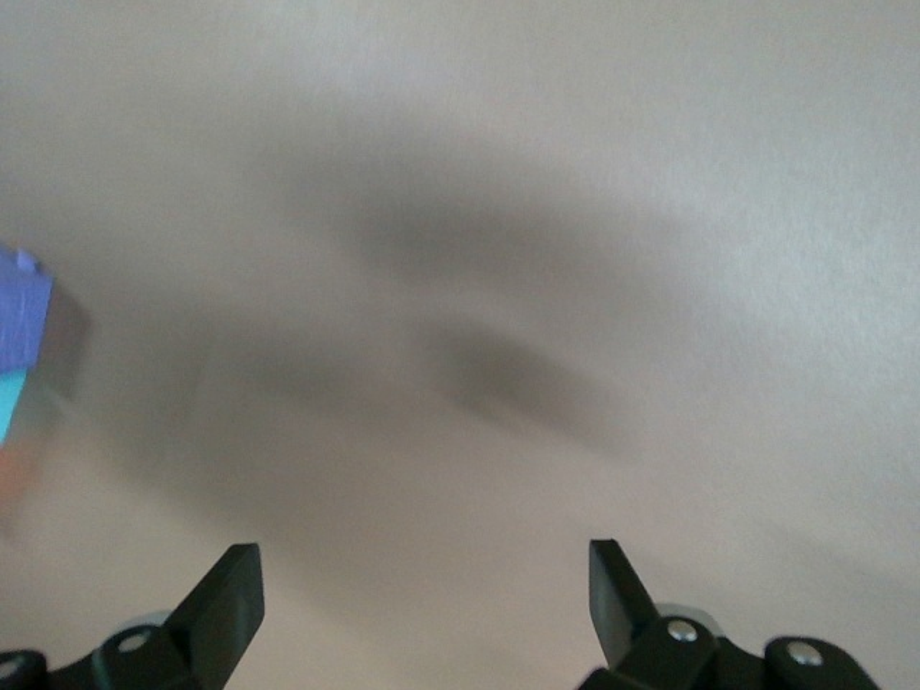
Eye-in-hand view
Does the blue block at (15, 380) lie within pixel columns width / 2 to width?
no

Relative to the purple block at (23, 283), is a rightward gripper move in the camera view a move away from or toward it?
away from

